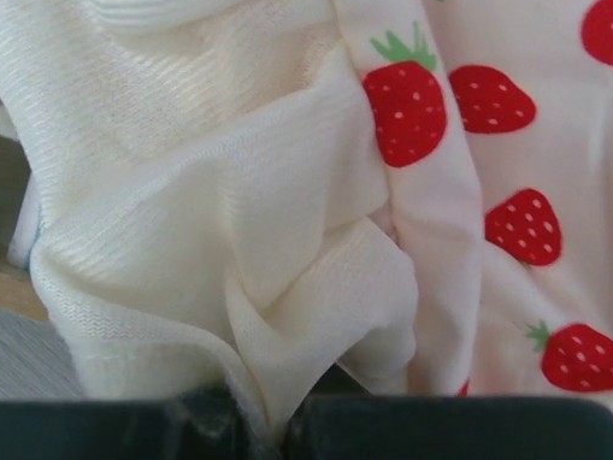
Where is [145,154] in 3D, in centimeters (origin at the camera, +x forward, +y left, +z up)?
(7.0, 2.2, 1.0)

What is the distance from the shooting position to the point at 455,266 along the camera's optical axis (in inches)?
3.25

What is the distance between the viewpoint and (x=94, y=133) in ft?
0.224

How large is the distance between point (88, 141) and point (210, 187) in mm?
18

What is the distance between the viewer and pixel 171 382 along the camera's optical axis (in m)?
0.073

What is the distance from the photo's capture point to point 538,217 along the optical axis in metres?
0.098

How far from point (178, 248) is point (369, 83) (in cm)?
3.5

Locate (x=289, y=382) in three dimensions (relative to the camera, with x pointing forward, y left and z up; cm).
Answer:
(7.2, 0.2, -2.1)

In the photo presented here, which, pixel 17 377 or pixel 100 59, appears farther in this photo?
pixel 17 377

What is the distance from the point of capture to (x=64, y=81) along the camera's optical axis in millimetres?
66

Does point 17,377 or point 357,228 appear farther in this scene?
point 17,377

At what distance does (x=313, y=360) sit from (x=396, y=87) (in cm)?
4.0

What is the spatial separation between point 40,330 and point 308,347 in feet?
0.922

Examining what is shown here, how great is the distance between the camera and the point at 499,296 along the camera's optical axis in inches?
4.01

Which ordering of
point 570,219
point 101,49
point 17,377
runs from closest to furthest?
point 101,49
point 570,219
point 17,377

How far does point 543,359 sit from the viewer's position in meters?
0.101

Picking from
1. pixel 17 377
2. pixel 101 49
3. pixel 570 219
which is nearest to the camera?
pixel 101 49

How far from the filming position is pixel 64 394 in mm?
302

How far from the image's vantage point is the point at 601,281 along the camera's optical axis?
97mm

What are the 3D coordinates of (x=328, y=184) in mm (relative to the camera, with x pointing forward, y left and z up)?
(74, -3, 6)

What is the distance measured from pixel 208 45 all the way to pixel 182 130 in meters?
0.011

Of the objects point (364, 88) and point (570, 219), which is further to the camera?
point (570, 219)

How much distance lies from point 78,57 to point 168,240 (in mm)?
26
